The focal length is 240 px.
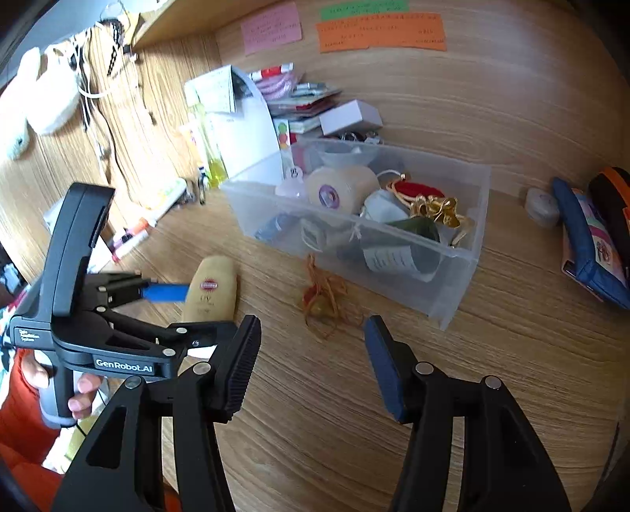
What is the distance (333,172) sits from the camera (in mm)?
232

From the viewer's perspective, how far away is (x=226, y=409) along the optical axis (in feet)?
0.201

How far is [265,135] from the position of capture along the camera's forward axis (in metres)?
0.337

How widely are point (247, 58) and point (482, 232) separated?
0.532 metres

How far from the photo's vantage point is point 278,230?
236 mm

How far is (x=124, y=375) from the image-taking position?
95mm

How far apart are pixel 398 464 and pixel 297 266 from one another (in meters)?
0.196

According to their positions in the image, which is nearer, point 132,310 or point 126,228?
point 132,310

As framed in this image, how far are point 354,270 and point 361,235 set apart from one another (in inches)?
1.78

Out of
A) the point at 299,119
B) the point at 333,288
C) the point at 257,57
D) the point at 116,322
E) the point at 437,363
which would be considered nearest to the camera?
the point at 116,322

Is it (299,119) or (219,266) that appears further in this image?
(299,119)

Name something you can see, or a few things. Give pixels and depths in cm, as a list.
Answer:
- bin (452, 284): 13.7 cm
- bottle (212, 287): 20.2 cm
- charm (323, 301): 19.1 cm

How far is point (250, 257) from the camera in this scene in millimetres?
267

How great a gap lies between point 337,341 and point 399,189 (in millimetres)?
142

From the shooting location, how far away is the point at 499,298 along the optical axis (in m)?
0.172

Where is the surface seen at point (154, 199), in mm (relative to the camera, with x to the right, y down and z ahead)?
(-304, -122, 389)

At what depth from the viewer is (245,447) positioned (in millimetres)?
125

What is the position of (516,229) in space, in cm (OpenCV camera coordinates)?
(26.3, -4.4, 22.9)
